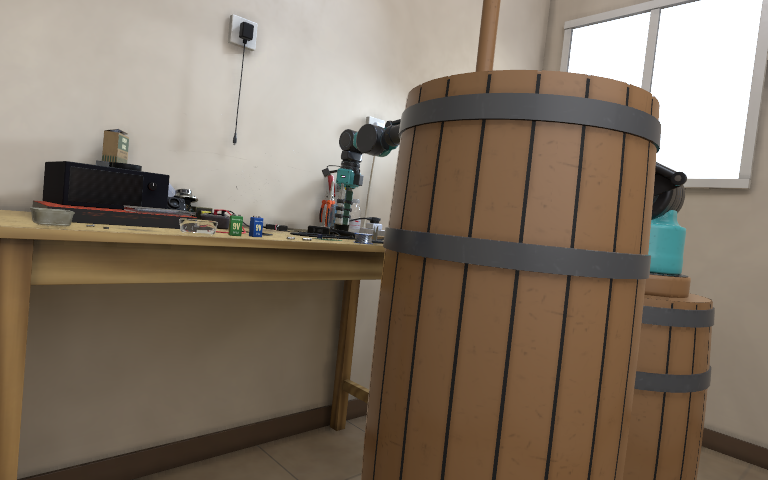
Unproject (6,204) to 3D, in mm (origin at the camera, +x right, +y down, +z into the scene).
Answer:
(-902, -85, 1138)

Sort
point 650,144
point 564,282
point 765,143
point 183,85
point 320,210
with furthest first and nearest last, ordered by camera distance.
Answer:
point 765,143, point 320,210, point 183,85, point 650,144, point 564,282

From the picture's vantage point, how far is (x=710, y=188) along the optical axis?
6.808 feet

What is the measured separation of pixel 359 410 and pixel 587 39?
2.18 m

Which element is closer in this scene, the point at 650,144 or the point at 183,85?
the point at 650,144

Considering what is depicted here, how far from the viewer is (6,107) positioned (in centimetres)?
112.0

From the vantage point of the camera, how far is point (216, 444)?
1.56m

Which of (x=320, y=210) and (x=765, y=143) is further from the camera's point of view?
(x=765, y=143)

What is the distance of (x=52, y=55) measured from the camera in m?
1.17

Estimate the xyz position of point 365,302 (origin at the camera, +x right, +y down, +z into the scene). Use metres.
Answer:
(-0.076, 0.257, 1.957)

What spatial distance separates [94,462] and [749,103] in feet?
8.79

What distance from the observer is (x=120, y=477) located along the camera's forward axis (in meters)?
1.37

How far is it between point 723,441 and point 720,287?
0.64 metres

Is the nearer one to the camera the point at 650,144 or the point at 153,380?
the point at 650,144

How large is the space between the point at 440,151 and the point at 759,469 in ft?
7.10

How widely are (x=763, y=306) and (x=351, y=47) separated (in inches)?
76.20

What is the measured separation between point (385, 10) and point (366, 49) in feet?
0.63

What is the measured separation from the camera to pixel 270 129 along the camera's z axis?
5.207 feet

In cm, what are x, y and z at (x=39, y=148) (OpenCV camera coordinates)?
(-84.7, -22.5, 117.0)

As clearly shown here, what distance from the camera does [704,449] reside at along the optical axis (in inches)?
79.48

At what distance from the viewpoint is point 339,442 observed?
174.6 centimetres

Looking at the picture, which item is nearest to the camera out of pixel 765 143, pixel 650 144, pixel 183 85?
pixel 650 144

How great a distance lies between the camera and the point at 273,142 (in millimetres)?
1599
